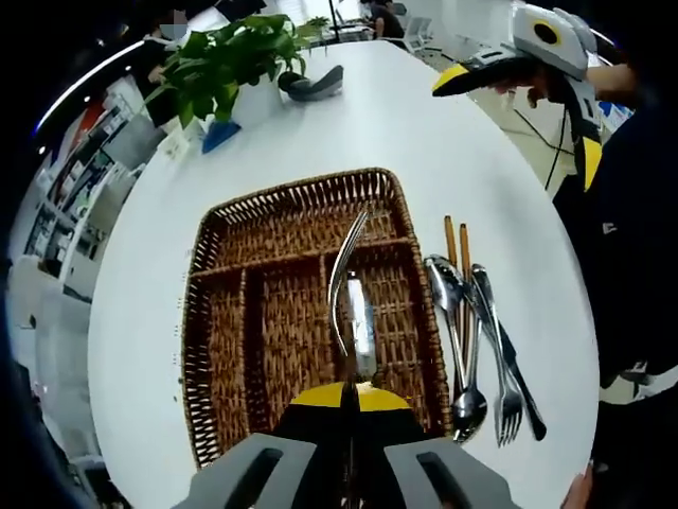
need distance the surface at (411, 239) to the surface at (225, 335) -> Roughly 22.9 cm.
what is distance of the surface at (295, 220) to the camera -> Roughly 27.4 cm.
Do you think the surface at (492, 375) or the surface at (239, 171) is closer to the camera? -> The surface at (492, 375).
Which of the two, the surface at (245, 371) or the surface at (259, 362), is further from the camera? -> The surface at (259, 362).
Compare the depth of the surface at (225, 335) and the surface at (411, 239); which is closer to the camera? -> The surface at (411, 239).
